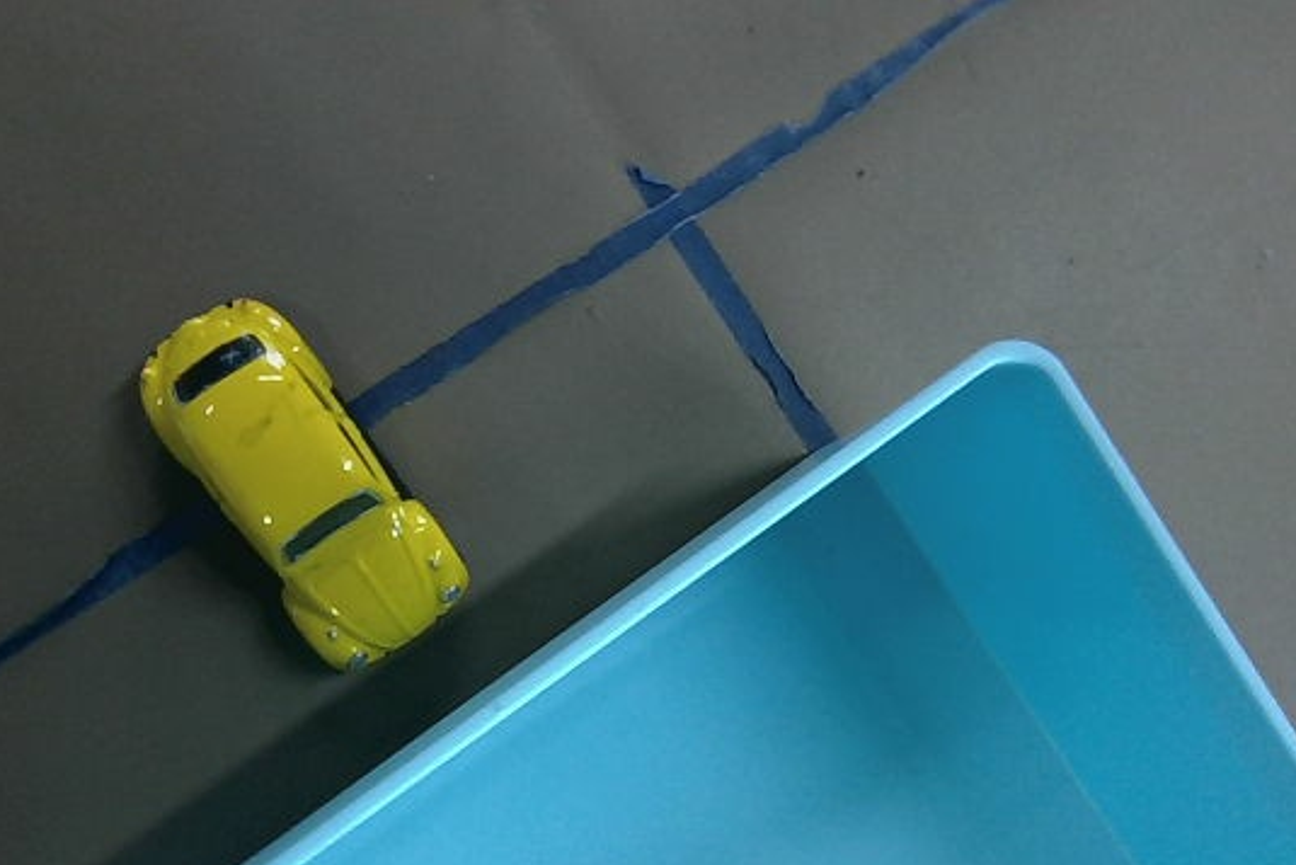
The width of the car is four centimetres.
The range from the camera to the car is twenty-nine centimetres.
